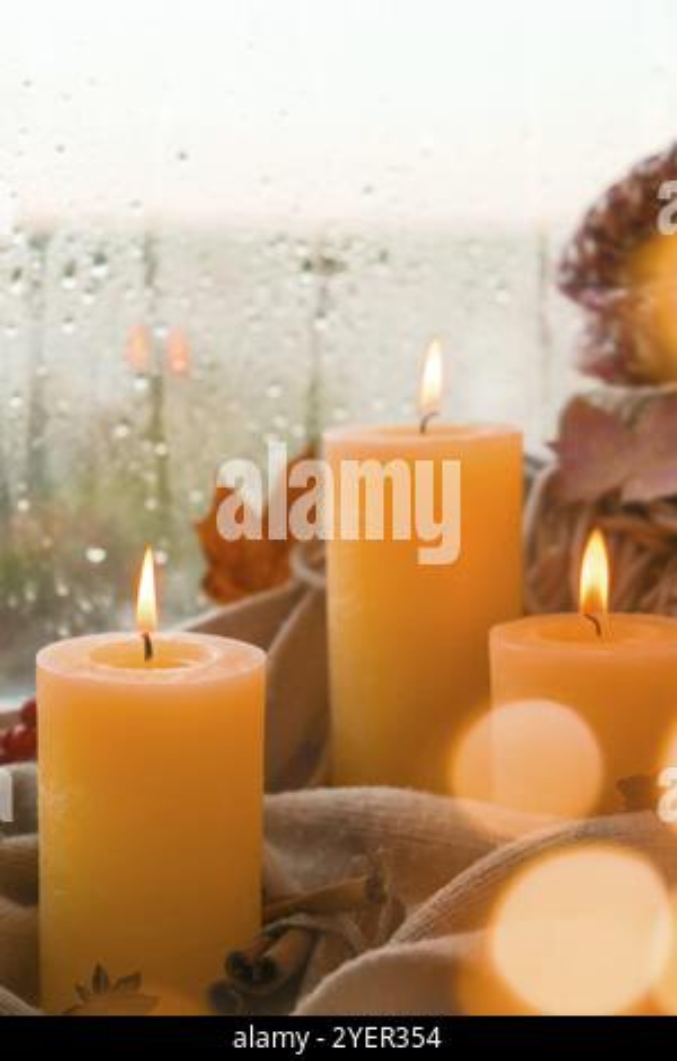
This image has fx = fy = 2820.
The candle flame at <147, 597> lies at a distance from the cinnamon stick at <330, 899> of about 10.6 centimetres.
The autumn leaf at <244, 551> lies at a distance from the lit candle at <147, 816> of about 31.5 centimetres.
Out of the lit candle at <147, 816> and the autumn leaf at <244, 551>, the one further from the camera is the autumn leaf.
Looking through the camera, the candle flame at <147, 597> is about 85.5 centimetres away.
